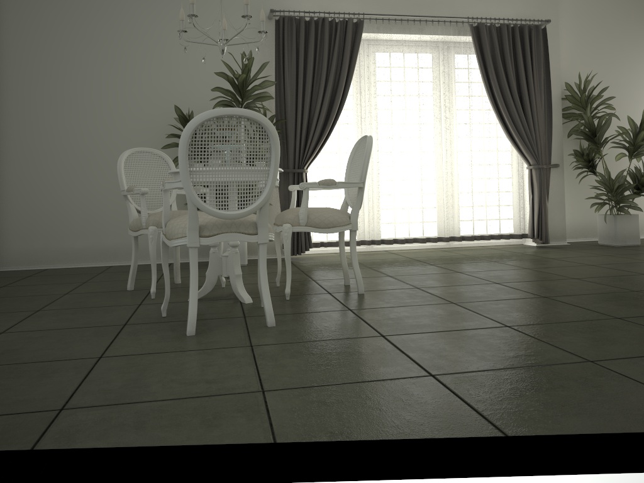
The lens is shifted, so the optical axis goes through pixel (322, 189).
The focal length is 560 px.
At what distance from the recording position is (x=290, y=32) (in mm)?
5939

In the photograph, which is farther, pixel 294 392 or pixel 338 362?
pixel 338 362

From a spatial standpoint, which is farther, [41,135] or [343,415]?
[41,135]

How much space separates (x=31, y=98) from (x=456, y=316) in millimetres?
4842

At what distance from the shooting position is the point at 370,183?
6.20 meters

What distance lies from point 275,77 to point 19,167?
9.01 feet

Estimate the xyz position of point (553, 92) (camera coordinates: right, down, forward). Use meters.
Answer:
(2.80, -1.17, 6.74)

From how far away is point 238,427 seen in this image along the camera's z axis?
1.52 meters

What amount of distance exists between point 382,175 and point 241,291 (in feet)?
10.4

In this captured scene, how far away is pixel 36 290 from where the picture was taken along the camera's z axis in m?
4.14

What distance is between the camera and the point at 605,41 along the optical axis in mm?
7226

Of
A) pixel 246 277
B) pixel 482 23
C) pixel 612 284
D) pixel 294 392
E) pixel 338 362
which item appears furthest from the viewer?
pixel 482 23

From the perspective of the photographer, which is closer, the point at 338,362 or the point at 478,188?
the point at 338,362

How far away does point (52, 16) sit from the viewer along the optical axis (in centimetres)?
570

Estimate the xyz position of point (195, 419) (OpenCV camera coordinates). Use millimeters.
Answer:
(-361, 661, 1590)

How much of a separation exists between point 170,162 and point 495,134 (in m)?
3.89

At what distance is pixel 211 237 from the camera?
2.67 m

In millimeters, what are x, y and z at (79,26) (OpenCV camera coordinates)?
(-2508, -1679, 5743)

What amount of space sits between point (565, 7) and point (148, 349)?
6835 millimetres

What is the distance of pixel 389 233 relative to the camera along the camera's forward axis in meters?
6.20

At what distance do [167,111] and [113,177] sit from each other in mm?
887

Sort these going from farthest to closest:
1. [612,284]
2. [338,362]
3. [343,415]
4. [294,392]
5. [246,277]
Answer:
[246,277]
[612,284]
[338,362]
[294,392]
[343,415]

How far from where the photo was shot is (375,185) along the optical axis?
245 inches
